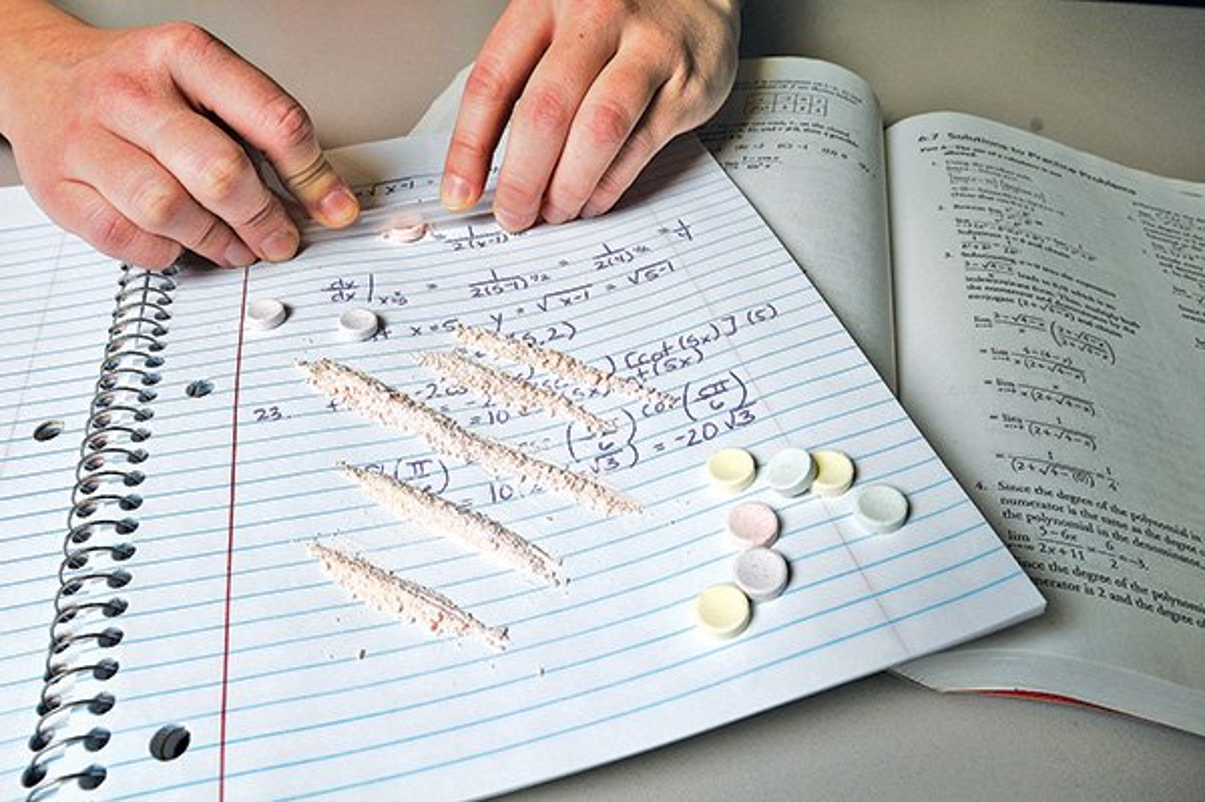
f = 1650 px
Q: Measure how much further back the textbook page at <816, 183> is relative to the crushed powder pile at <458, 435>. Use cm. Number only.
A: 7.0
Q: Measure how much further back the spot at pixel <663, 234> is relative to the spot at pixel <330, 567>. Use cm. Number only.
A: 8.5
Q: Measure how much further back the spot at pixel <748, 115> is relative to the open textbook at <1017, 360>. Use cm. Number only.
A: 8.0
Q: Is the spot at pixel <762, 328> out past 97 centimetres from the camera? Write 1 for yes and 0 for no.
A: 0
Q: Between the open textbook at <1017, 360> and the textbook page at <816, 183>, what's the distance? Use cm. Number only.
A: 8.4
